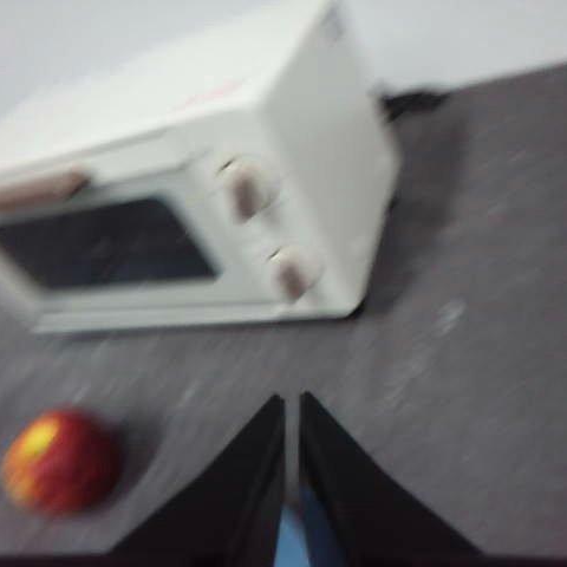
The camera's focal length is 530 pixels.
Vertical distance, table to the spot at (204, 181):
0.159 m
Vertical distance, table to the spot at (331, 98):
0.152 m
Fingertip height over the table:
0.199 m
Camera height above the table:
0.292 m
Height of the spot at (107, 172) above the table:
0.179 m
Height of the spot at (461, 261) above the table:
0.000 m
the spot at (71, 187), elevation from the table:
0.183 m
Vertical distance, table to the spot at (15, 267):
0.105 m
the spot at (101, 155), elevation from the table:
0.192 m
